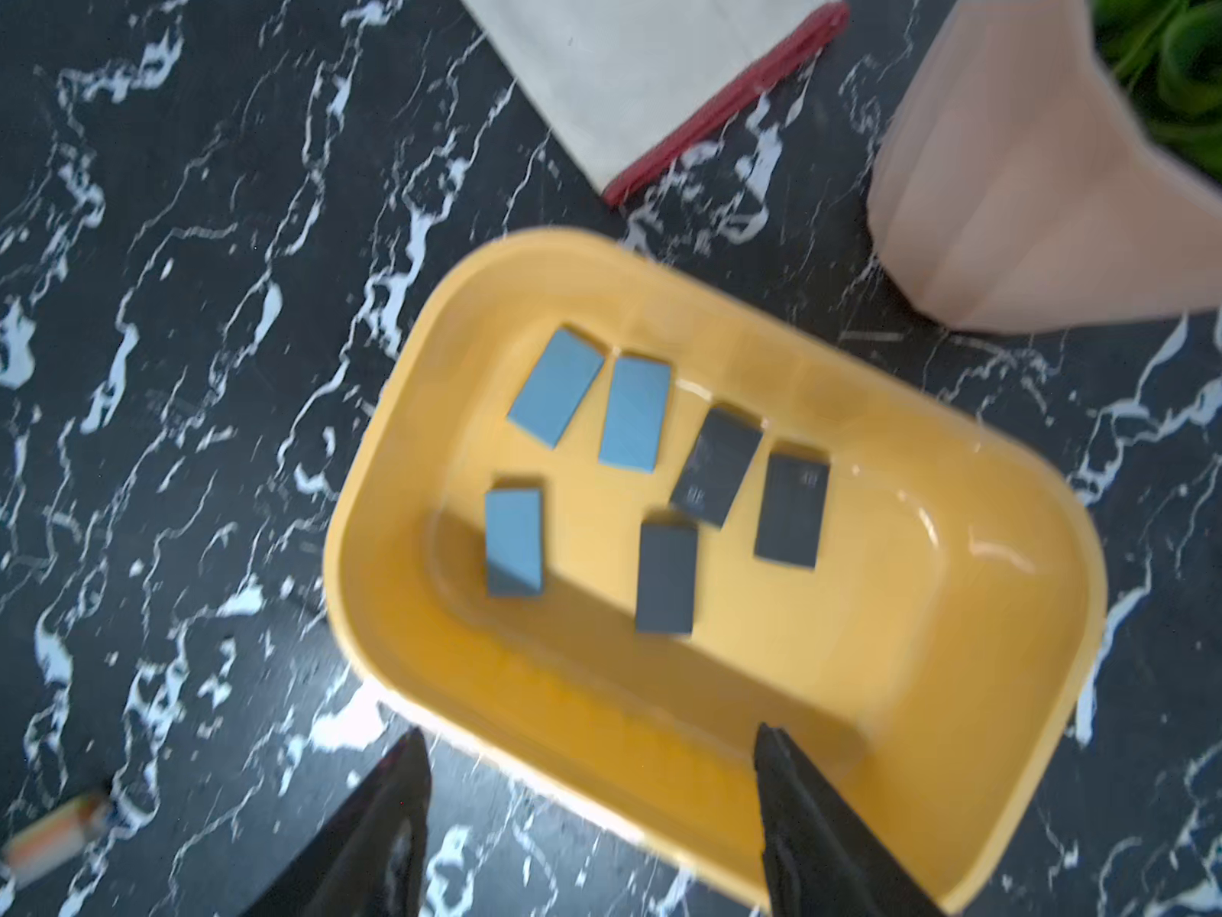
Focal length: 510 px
For the storage box, the width is 16.6 cm.
Measured from the camera, the storage box is 22.4 cm away.
The longest measurement of the storage box is around 24.4 cm.
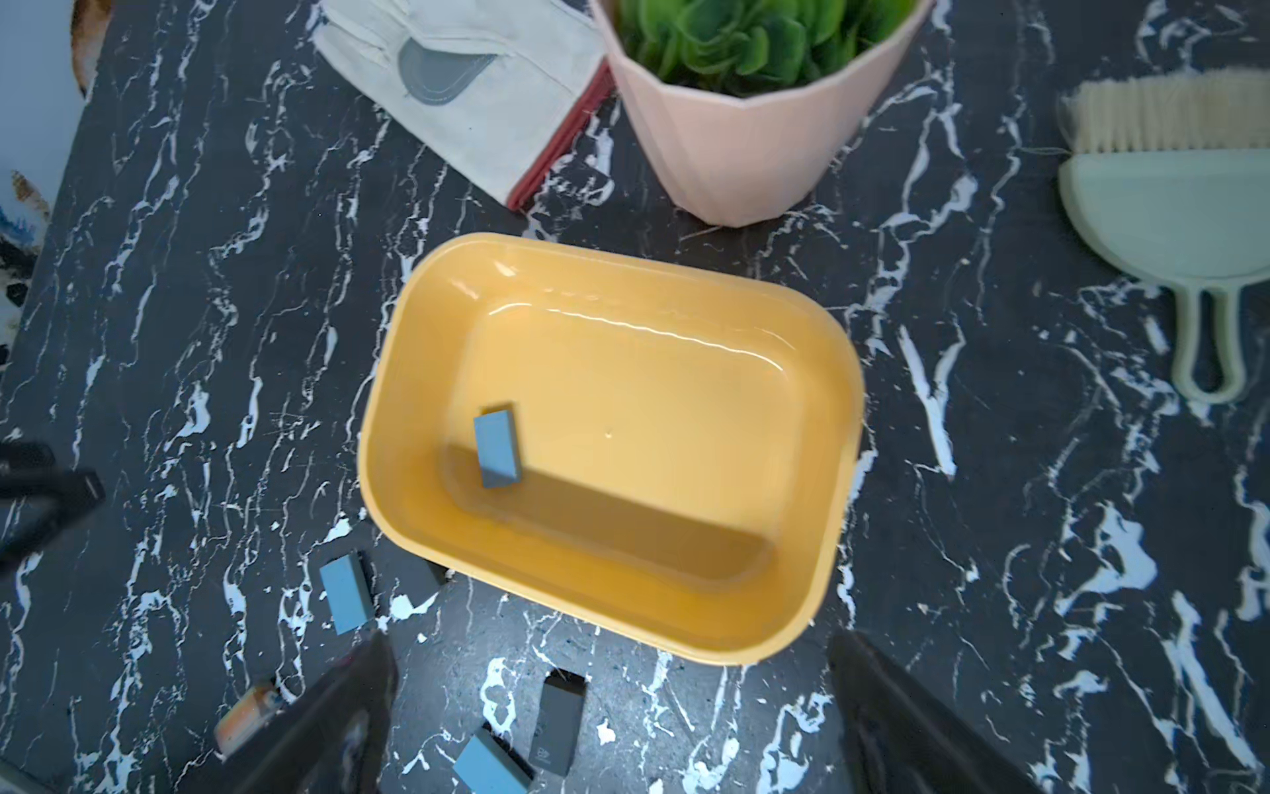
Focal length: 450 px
Measured from the camera, the eraser is 28.2 cm away.
